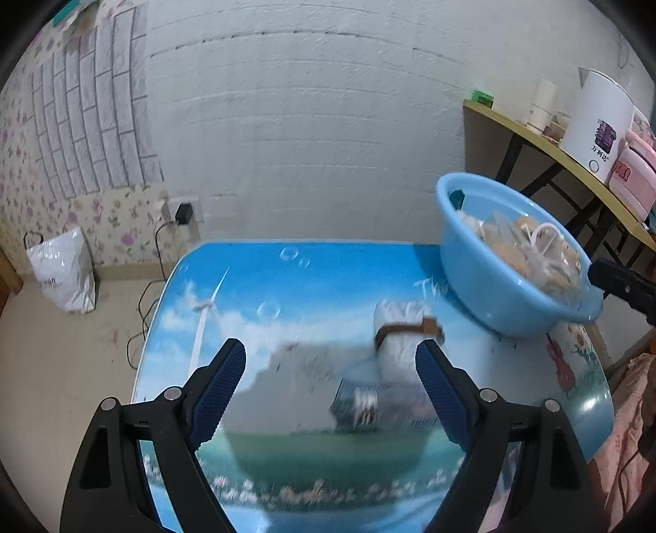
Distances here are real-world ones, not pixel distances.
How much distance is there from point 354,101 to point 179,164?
0.518 m

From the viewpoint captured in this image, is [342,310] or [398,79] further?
[398,79]

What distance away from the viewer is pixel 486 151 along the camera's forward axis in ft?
2.168

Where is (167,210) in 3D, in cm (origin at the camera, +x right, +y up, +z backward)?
(-52.6, 20.5, -67.0)

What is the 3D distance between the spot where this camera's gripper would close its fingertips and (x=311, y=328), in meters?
0.094

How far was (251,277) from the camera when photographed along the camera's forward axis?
25.8 cm

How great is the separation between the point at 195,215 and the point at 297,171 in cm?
36.7

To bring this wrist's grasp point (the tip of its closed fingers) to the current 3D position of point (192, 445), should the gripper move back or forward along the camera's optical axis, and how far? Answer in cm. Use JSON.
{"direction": "back", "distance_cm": 7.7}

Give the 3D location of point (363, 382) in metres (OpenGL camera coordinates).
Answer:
(0.027, -0.087, -0.190)

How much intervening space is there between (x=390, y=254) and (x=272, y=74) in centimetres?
53.4

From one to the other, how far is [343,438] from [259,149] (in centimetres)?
67.8

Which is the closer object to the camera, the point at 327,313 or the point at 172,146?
the point at 327,313

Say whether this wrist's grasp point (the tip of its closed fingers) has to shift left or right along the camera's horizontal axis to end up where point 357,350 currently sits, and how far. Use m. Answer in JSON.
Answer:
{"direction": "right", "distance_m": 0.024}

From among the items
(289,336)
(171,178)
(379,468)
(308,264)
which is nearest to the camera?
(379,468)

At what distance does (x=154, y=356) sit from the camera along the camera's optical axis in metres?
0.181

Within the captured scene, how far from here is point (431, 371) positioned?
0.091 meters

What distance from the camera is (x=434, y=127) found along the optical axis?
0.603 meters

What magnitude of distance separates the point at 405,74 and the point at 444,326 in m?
0.632

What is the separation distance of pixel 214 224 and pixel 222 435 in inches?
29.41

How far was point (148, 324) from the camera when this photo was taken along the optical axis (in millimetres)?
751

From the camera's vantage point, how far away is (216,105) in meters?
0.490

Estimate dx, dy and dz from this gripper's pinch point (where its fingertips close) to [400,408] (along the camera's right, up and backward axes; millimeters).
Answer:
(47, -55, -17)

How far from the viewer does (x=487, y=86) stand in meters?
0.483

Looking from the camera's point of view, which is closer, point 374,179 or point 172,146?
point 172,146

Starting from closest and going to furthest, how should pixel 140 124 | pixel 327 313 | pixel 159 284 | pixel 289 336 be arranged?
pixel 289 336 < pixel 327 313 < pixel 140 124 < pixel 159 284

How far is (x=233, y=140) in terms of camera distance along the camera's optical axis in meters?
0.574

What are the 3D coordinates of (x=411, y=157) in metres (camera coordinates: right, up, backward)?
(0.246, 0.356, -0.677)
